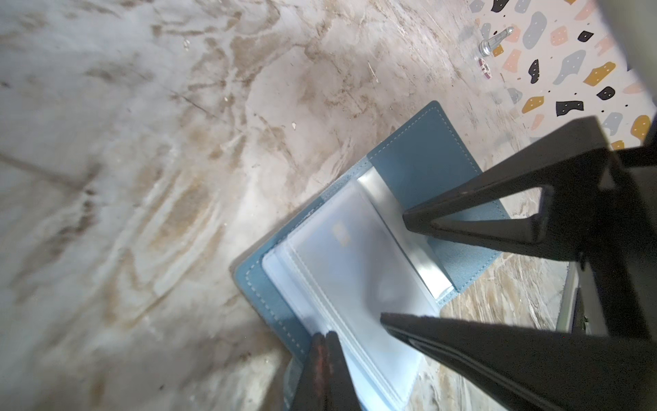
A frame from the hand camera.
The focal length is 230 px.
In terms of distance to the camera, between pixel column 428, row 258 and pixel column 123, row 259 the larger belongs to pixel column 428, row 258.
The distance from the camera to pixel column 550, row 161 is 86mm.
The vector from pixel column 182, row 268 to pixel column 124, row 344 has a length of 24mm.
Looking through the camera, pixel column 182, row 268 is about 80mm away.
Comparing how far pixel column 244, row 301 and pixel column 124, row 344 are from the camera, the nearer is pixel column 124, row 344.
